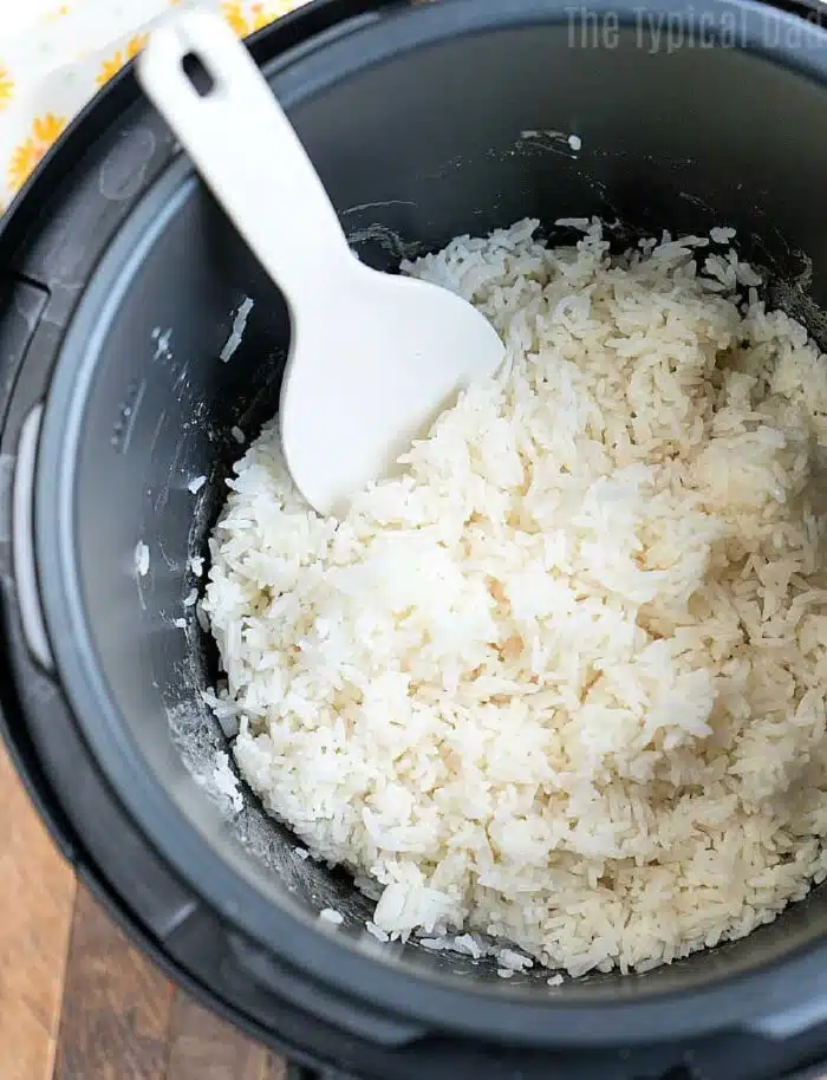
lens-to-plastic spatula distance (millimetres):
479
